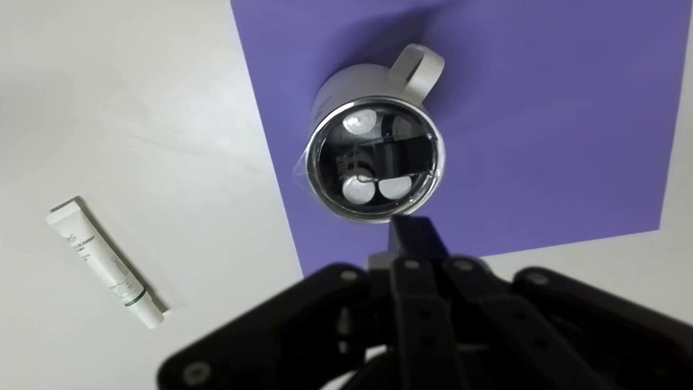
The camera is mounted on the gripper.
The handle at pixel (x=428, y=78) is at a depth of 27cm.
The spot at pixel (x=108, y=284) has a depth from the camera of 41cm.
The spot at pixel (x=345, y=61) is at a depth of 34cm.
